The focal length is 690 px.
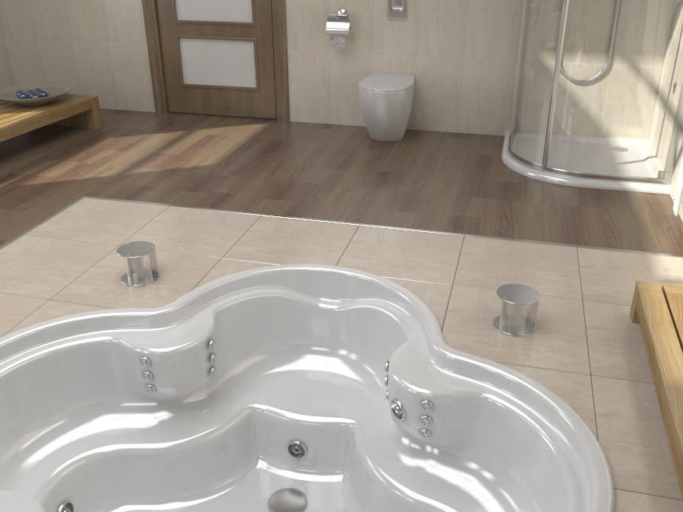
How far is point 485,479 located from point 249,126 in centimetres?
328

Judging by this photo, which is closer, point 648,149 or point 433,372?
point 433,372

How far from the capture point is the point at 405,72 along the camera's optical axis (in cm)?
464

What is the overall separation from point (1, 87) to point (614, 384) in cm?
499

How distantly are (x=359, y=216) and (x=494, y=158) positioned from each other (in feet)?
4.09

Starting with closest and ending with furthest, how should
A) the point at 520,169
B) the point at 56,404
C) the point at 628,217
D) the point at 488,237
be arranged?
the point at 56,404
the point at 488,237
the point at 628,217
the point at 520,169

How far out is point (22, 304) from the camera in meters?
2.65

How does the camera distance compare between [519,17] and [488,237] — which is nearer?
[488,237]

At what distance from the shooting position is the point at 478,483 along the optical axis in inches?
90.4

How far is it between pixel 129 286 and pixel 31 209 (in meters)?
1.09

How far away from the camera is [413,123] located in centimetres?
478

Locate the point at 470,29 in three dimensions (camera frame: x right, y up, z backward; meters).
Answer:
(0.83, 1.45, -4.42)

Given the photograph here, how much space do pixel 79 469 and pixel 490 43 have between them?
3.46 metres

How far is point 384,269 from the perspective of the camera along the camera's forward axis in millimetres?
2896

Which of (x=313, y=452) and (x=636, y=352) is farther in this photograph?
(x=313, y=452)

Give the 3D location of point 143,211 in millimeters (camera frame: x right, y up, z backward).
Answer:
(-995, 225, -3480)

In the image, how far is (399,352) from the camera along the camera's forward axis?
2.43 metres

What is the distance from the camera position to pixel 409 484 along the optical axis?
2334 millimetres

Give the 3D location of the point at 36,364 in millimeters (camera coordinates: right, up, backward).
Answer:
(-1072, -382, -2433)

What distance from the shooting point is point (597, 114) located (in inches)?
142

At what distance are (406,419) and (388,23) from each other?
3.04m

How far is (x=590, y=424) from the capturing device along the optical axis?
201 cm

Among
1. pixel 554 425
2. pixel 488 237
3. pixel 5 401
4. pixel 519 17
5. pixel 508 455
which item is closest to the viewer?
pixel 554 425
